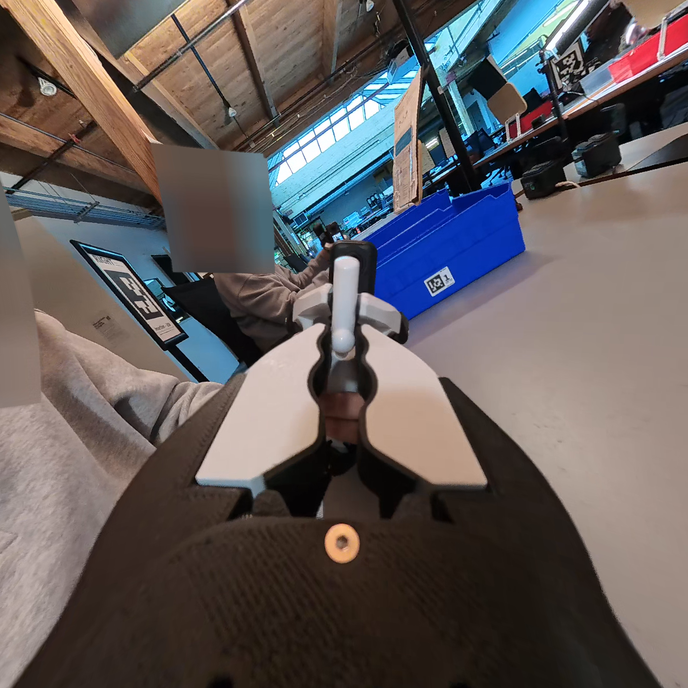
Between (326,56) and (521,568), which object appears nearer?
(521,568)

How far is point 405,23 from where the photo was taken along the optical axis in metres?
1.285

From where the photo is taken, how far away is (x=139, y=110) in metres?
3.431

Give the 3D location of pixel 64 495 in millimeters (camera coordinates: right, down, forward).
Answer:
(-214, 116, 221)

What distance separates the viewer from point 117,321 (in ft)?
11.858

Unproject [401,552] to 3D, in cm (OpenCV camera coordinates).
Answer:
(1.0, 3.6, 4.9)

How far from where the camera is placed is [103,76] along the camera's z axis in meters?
1.538

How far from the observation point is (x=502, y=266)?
43.7cm

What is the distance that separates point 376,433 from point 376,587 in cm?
3.4

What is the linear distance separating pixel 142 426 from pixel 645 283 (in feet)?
1.725

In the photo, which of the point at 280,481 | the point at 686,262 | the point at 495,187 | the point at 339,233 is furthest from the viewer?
the point at 339,233

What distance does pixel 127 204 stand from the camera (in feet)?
15.842

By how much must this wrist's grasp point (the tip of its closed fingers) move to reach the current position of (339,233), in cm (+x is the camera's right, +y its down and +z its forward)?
(-2.7, -62.3, 150.5)

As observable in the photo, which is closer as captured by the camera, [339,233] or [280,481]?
[280,481]

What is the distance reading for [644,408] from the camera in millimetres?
166

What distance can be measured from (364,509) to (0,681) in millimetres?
209

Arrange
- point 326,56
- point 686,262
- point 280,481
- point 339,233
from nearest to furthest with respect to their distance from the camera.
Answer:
point 280,481 < point 686,262 < point 339,233 < point 326,56

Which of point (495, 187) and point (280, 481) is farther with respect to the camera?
point (495, 187)

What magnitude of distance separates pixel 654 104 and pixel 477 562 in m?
2.672

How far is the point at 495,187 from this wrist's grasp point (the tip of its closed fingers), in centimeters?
42.6

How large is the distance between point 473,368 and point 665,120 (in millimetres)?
2537

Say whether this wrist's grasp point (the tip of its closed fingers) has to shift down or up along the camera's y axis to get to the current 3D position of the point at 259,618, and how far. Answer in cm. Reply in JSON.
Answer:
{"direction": "down", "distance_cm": 4.7}

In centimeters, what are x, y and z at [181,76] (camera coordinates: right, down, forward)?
(-195.2, -321.8, 346.7)

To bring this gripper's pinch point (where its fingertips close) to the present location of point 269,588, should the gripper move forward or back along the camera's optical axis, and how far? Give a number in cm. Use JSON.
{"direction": "back", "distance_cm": 10.1}

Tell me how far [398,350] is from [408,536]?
0.067 metres

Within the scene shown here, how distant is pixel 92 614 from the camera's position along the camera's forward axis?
0.147 feet

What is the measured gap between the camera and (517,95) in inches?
81.46
